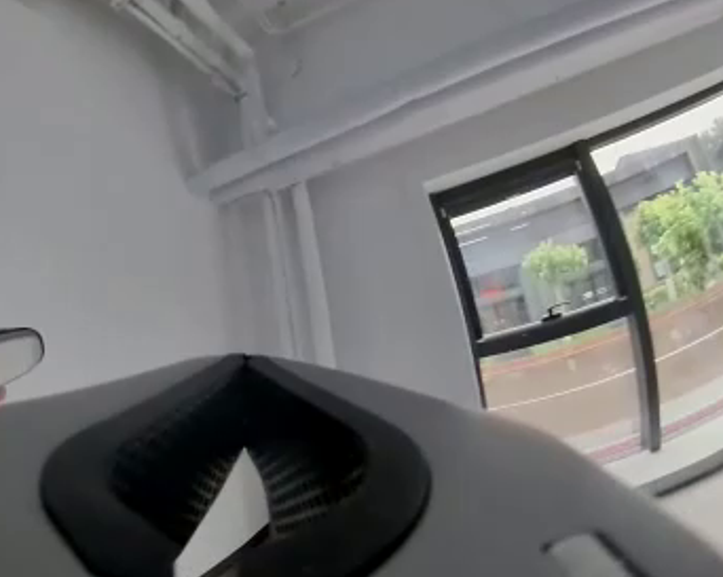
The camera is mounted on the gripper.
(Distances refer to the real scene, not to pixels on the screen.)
Query: What is the Euclidean distance between pixel (134,3) and pixel (514,358)? No need to be exact. Tell me briefly.
Result: It's about 2.6 m.
Query: How far is pixel (464,104) from pixel (15,345)? No need to be exact. Tell me briefly.
Result: I'd say 1.7 m.
Query: closer to camera: pixel (225,70) or pixel (280,60)? Tell me briefly.
Result: pixel (225,70)
